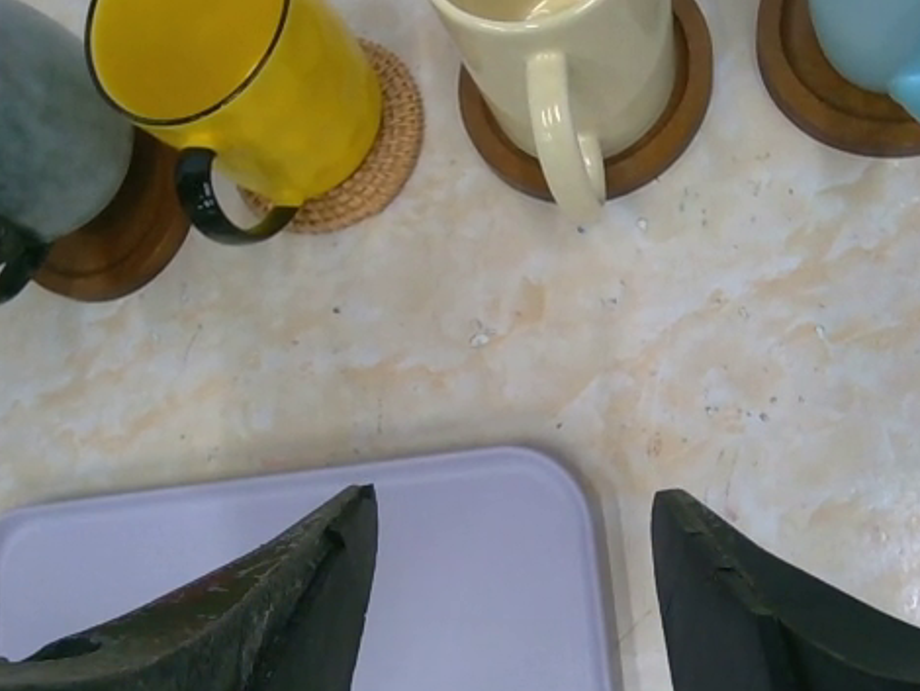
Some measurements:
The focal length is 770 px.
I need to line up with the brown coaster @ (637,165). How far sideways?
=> 4.7 cm right
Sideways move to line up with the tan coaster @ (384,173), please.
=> 6.3 cm left
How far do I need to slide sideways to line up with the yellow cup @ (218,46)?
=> 13.1 cm left
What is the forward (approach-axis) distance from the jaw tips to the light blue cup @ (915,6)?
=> 15.8 cm
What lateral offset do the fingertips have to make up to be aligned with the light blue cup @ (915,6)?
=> 11.9 cm right
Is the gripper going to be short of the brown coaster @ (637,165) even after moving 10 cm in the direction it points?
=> yes
